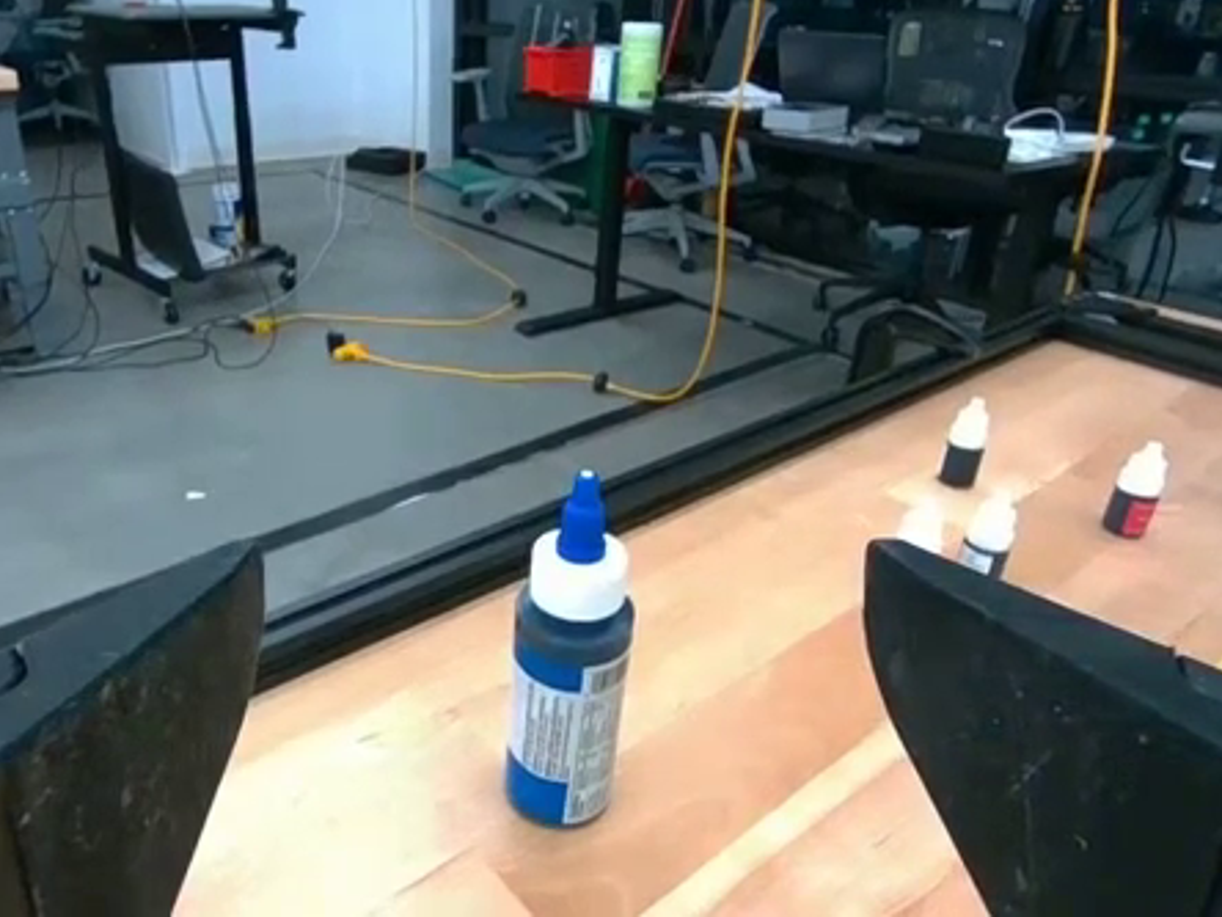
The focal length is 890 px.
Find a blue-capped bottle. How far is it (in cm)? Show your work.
Pixel: (573, 609)
Edges: (515, 641), (625, 655)
Size in the image = sqrt((625 - 515)^2 + (655 - 641)^2) = 111 px
Physical size ≈ 3.1 cm
Distance = focal length * physical size / size in the image = 890 * 3.1 / 111 = 24.9 cm
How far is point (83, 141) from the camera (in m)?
3.665
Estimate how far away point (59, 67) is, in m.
3.506
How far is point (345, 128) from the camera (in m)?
4.656
